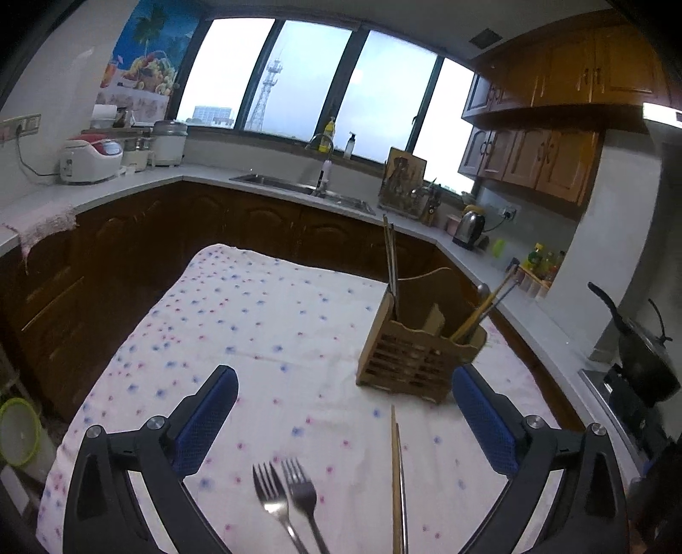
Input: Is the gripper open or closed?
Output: The gripper is open.
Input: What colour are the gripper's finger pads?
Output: Dark blue.
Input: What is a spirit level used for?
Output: It is used to check whether a surface is level or upright.
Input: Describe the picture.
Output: A two-fingered gripper is over a table with a patterned cloth, two forks, chopsticks and a utensil holder, in a kitchen with wooden cabinets and wide windows.
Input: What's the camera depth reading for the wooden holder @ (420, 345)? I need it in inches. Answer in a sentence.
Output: It's roughly 14.3 inches from the lens.
